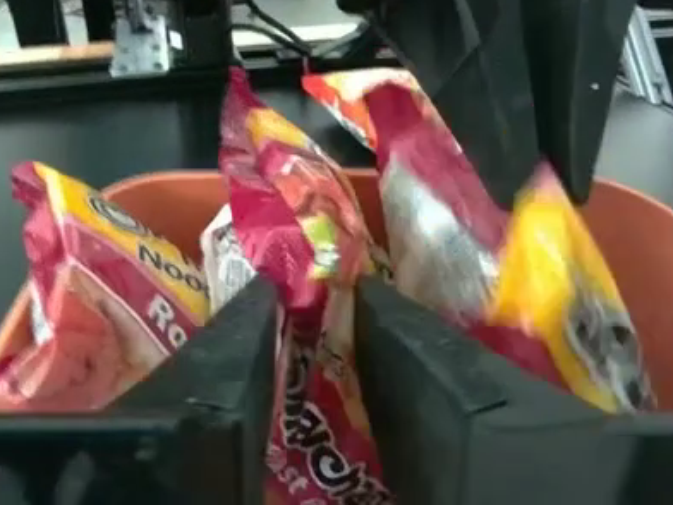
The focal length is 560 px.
- If I want the jaws centered on the dark red packet seen at (303,232) vertically in the wrist view, how far up or down do I go?
- Around 12 mm up, I think.
- What's the camera depth reading for the dark red packet seen at (303,232)?
- It's 109 mm away.
